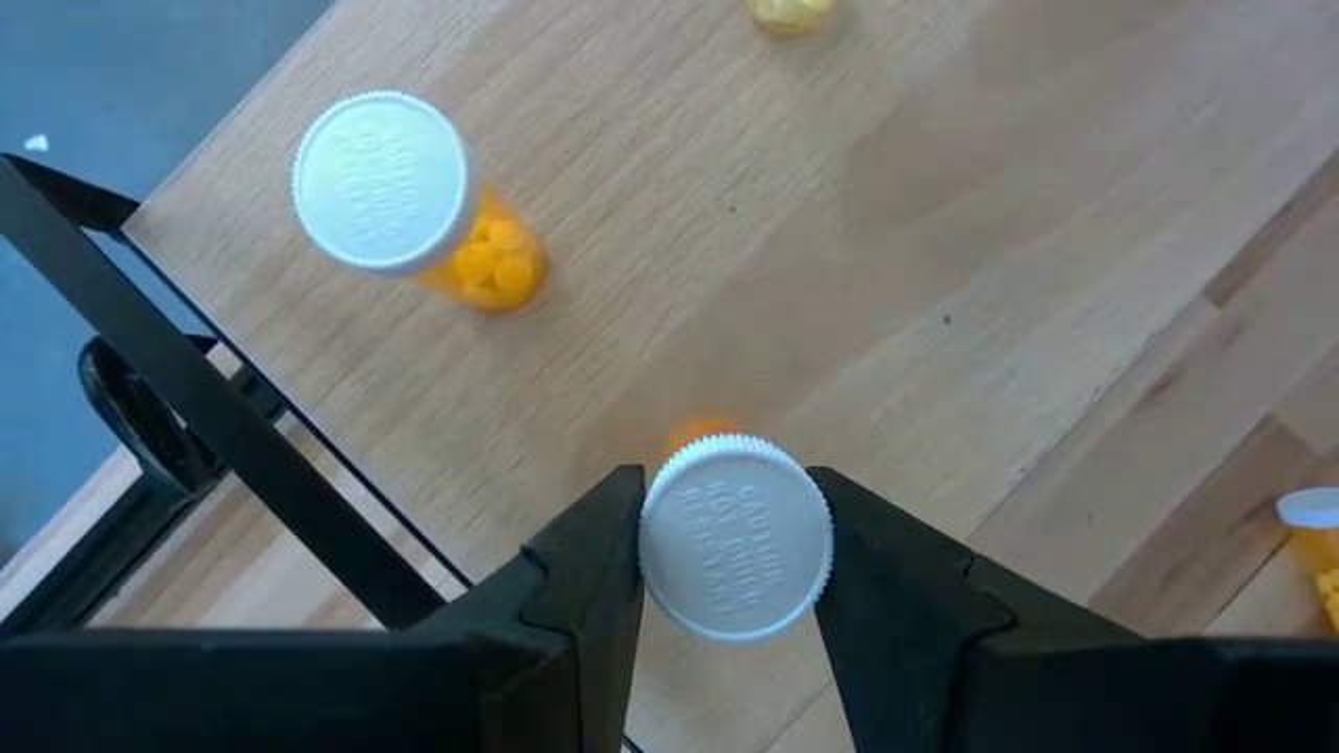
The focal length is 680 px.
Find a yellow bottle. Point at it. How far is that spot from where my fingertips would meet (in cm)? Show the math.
Where the fingertips would meet: pixel (737, 501), depth ≈ 11.0 cm
Yellow bottle: pixel (402, 212), depth ≈ 9.8 cm
Forward = object depth − fingertip depth = 9.8 − 11.0 = -1.2 cm
Right of the fingertips ≈ -4.9 cm
Down from the fingertips ≈ -4.4 cm
Straight-line distance = √(forward² + right² + down²) = √((-1.2)² + (-4.9)² + (-4.4)²) = 6.7 cm
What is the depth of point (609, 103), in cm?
15.9
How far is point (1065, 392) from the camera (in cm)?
15.0
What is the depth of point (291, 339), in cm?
16.1
